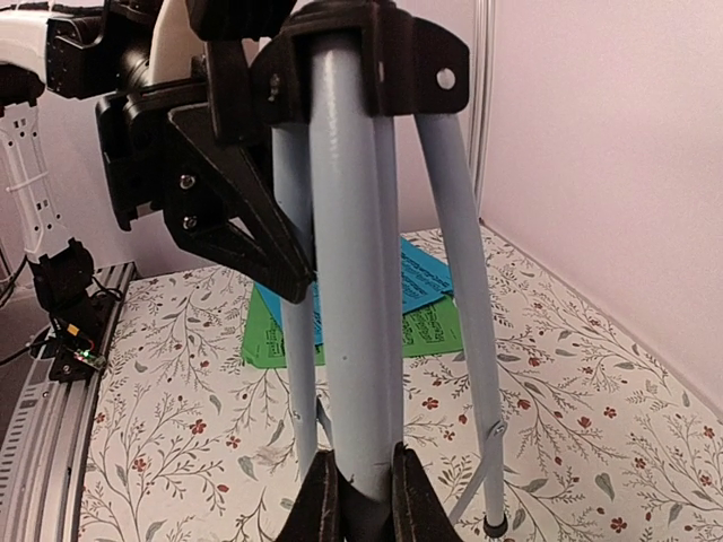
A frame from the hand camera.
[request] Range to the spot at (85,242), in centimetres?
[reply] 61.8 cm
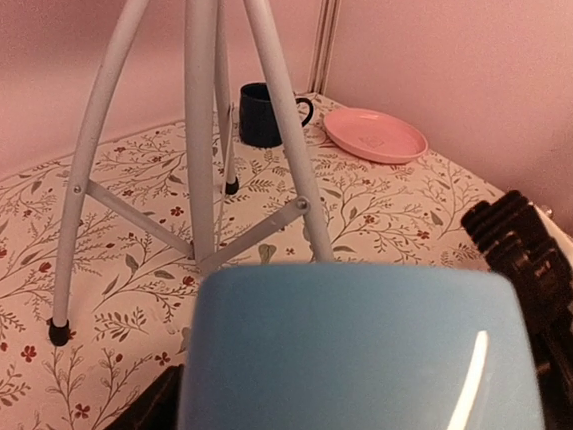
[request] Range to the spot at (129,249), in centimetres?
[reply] 34.4 cm
